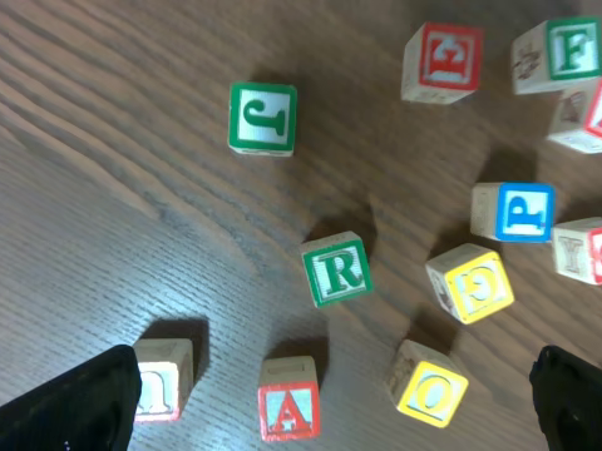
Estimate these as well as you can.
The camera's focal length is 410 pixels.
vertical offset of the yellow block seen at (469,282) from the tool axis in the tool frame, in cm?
down by 4.4
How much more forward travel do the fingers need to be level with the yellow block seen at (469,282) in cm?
10.2
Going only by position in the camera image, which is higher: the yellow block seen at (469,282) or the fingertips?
the yellow block seen at (469,282)
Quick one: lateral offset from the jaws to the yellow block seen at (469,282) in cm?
right by 7.0
